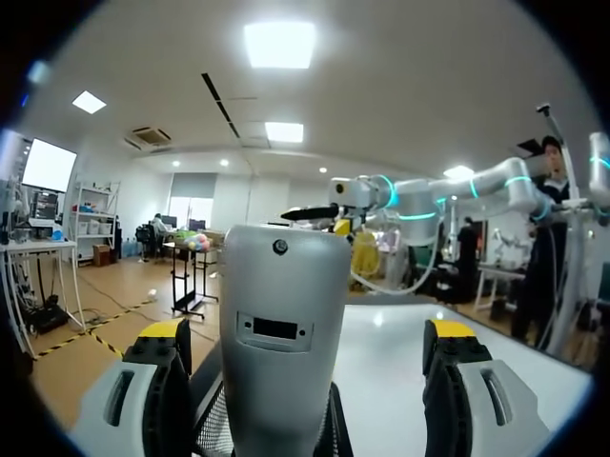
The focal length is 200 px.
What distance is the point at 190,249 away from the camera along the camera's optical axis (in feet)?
5.487

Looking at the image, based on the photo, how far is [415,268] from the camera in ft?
7.657

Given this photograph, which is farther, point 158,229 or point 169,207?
point 169,207

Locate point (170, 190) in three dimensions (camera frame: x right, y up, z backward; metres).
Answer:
(-3.894, 1.253, -4.564)

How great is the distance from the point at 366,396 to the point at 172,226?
18.442 feet

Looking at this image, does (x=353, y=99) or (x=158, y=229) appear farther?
(x=158, y=229)

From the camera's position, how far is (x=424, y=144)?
8.913 ft

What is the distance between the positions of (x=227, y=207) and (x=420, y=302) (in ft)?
15.677

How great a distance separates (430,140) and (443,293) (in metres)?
2.322

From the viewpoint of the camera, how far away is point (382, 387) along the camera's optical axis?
0.674ft

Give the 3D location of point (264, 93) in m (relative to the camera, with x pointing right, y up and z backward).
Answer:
(-0.557, 1.752, -1.995)

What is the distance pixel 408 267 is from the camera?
2295 mm

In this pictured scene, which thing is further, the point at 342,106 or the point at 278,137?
the point at 278,137

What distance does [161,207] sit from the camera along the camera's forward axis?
14.257 ft

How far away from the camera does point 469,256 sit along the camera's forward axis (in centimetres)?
208.5

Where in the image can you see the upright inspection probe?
(283, 324)

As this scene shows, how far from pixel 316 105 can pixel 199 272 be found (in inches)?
131.57

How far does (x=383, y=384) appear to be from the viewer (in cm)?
21.4
